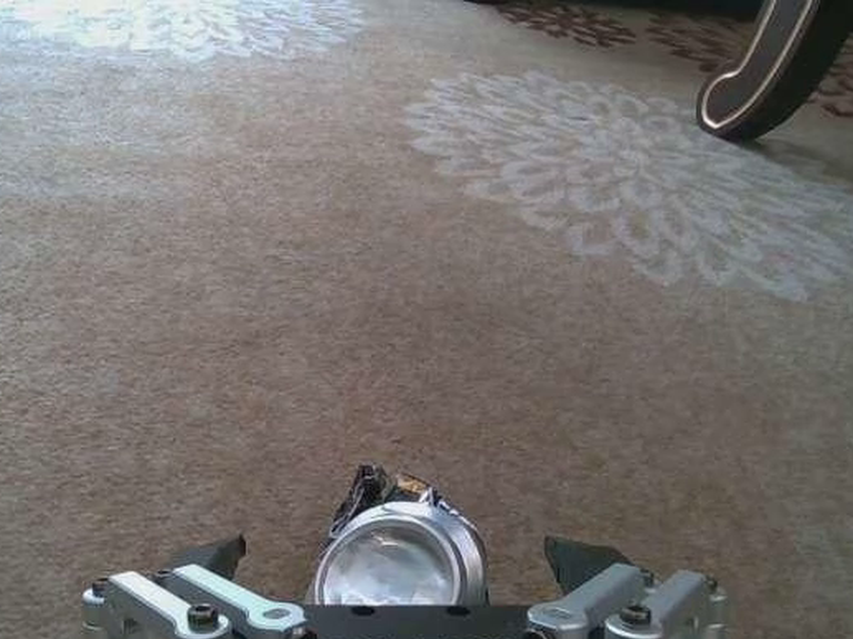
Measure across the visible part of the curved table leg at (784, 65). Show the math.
Real size ~ 7.6 cm
Opposite edges: (751, 42), (816, 88)
Size in pixels = sqrt((816 - 751)**2 + (88 - 42)**2) = 80 px
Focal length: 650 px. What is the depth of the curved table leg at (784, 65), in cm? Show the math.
Distance = focal length * real size / size in pixels = 650 * 7.6 / 80 = 61.8 cm
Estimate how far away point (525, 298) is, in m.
0.410
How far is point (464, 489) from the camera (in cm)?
29.1
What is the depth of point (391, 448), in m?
0.303
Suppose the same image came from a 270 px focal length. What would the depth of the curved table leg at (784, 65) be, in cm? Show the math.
Distance = focal length * real size / size in pixels = 270 * 7.6 / 80 = 25.6 cm
